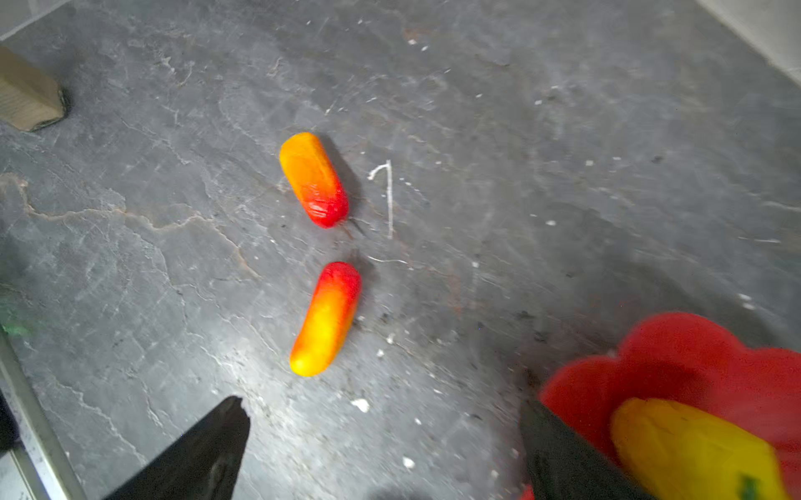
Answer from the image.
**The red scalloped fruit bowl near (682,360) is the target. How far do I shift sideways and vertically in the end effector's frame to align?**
right by 19.8 cm and down by 5.8 cm

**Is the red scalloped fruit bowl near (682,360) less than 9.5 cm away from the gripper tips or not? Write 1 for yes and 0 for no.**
0

